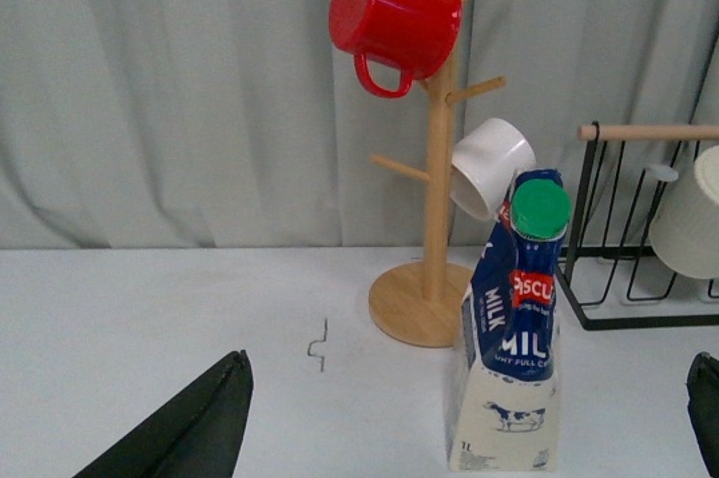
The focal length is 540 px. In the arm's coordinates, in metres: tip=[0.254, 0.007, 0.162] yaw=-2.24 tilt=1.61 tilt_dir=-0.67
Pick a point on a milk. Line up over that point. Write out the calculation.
Milk: pixel (512, 331)
Where the gripper would land: below the picture
Error right in the picture ≈ 0.050 m
Error up in the picture ≈ 0.154 m
Picture right, in the arm's axes = (cos(yaw), sin(yaw)) = (cos(-2.24), sin(-2.24)) = (-0.620, -0.784)
Picture up, in the arm's axes = (-sin(yaw), cos(yaw)) = (0.784, -0.620)
Move = error right * picture right + error up * picture up = 0.050 * (-0.620, -0.784) + 0.154 * (0.784, -0.620) = (0.090, -0.135) m
Goal = tip + move = (0.254, 0.007) + (0.090, -0.135) = (0.344, -0.128) m
Length of the move = sqrt(0.090^2 + (-0.135)^2) = 0.162 m
Lined up before moving (within 0.02 m)? 0.162 >= 0.02, so no
